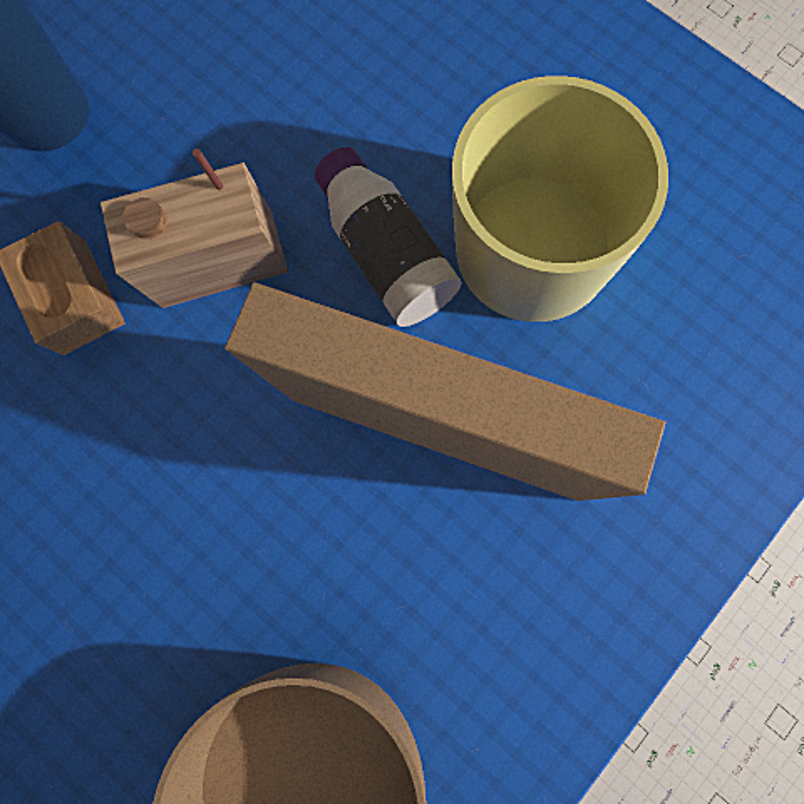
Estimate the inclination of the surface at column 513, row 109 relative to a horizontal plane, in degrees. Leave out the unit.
88
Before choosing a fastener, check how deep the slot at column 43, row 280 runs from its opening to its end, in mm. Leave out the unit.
8
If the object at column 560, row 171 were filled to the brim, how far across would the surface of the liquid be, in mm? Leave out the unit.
96
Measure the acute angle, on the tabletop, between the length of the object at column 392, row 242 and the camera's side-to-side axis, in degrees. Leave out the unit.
58
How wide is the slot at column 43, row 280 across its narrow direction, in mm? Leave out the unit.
20
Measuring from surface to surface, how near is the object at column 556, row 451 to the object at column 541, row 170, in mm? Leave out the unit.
58
